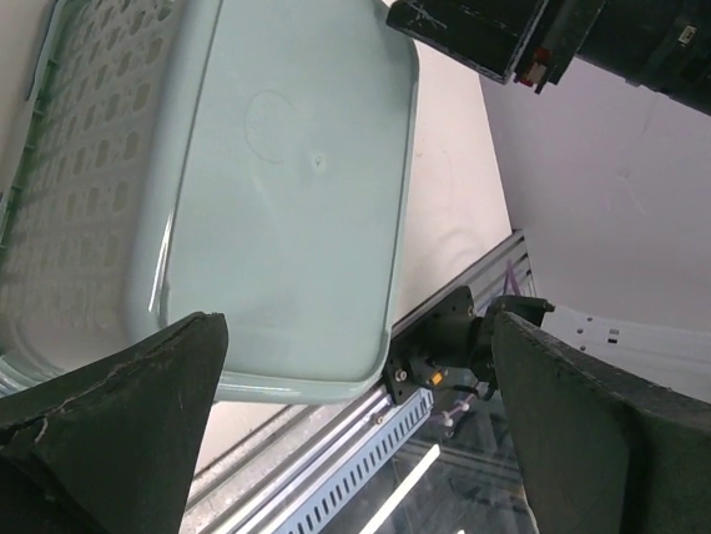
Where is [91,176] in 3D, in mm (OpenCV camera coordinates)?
(-116, -40, 214)

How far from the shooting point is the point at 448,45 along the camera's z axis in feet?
0.852

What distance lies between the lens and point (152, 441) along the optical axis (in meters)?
0.101

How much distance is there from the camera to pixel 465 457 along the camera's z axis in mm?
657

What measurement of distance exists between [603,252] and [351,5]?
0.626 meters

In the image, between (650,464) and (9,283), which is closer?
(650,464)

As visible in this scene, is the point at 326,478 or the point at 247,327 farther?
the point at 326,478

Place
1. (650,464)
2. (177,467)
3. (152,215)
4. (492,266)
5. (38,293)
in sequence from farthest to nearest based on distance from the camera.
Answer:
(492,266) → (38,293) → (152,215) → (177,467) → (650,464)

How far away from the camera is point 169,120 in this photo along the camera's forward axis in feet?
0.601

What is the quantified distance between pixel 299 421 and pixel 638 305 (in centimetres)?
57.1

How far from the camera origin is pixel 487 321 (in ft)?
1.711

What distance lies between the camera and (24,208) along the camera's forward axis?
0.283 m

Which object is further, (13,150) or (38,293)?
(13,150)

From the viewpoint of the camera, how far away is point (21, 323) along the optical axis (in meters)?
0.248

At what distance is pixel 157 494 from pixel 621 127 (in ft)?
2.387

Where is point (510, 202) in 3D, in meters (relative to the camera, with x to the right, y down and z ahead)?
(0.254, -0.105, 0.799)

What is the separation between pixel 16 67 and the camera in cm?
29.3

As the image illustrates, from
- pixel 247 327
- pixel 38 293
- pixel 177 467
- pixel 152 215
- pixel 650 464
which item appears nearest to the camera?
pixel 650 464

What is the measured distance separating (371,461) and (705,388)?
0.316m

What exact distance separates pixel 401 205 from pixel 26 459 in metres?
0.240

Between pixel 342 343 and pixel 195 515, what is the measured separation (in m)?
0.230

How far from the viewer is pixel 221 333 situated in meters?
0.150

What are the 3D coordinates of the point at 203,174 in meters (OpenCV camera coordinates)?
(-0.059, -0.036, 0.190)
